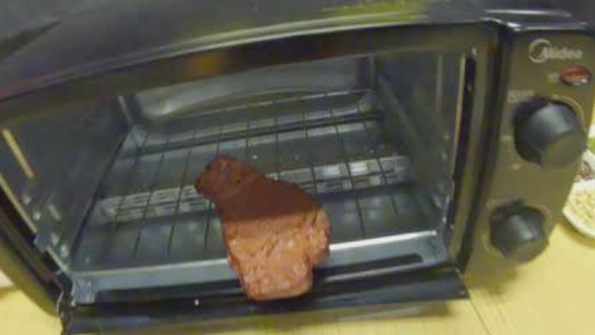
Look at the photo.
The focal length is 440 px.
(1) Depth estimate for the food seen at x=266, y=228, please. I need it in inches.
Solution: 9.5
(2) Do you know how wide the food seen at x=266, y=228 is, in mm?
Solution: 59
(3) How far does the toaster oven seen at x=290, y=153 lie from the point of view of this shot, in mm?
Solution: 354
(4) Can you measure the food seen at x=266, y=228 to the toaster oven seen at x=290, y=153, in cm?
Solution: 12.9
